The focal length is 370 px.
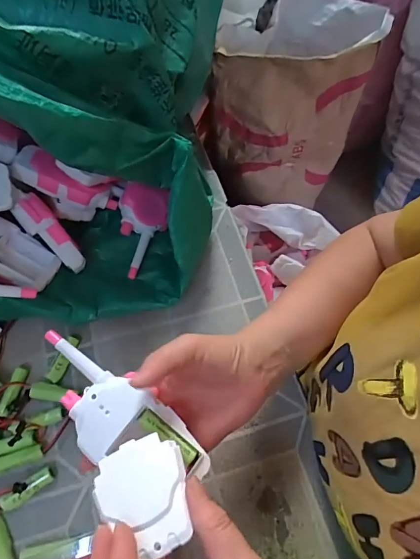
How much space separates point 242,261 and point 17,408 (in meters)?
0.311

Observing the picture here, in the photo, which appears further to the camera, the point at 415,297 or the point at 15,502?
the point at 15,502

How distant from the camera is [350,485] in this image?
29.8 centimetres

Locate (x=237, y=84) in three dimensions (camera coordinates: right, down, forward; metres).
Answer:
(0.064, -0.464, 0.868)

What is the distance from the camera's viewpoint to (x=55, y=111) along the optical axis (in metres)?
0.286

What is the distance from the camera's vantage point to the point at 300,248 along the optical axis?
0.921 metres

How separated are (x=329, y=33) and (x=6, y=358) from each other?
103.6 cm

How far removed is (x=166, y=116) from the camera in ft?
1.293

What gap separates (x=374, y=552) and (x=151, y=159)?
0.381 meters

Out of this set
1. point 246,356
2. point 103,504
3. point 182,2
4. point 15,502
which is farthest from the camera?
point 182,2

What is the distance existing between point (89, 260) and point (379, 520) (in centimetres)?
38.3

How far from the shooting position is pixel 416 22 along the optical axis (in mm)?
935

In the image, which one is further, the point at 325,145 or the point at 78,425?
the point at 325,145

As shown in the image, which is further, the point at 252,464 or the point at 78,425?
the point at 252,464

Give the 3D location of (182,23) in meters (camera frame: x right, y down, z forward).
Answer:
(-0.032, -0.291, 0.411)

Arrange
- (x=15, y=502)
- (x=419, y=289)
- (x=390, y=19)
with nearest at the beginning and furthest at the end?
(x=419, y=289) < (x=15, y=502) < (x=390, y=19)

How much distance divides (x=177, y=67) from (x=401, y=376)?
37.6cm

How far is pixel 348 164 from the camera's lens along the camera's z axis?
1.462 meters

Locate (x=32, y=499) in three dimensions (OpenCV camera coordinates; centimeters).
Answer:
(-17.5, 21.7, 35.7)

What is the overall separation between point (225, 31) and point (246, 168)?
0.353 meters

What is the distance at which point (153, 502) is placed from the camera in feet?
0.763

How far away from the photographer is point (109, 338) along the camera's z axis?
425mm

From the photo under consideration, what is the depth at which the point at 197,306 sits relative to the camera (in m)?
0.445
